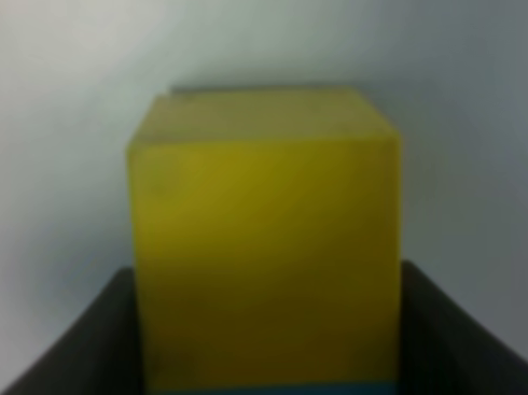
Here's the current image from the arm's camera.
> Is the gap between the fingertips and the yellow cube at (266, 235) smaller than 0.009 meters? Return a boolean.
false
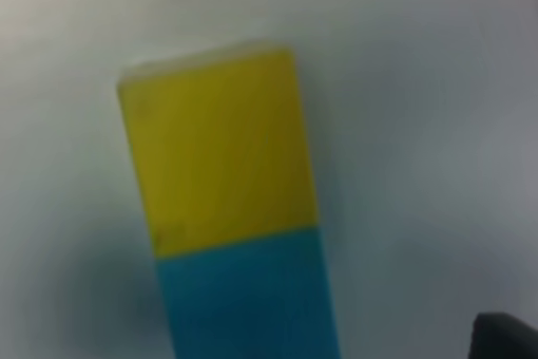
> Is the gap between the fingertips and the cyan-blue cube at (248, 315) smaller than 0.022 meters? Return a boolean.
false
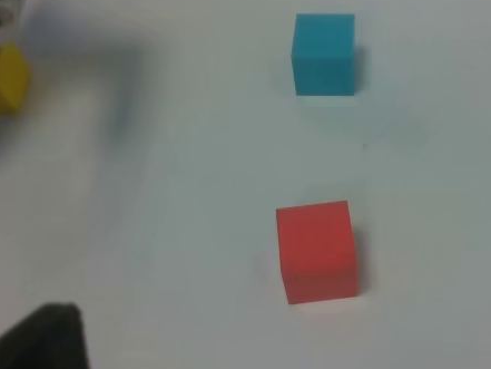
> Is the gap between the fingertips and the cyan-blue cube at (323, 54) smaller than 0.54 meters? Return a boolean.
true
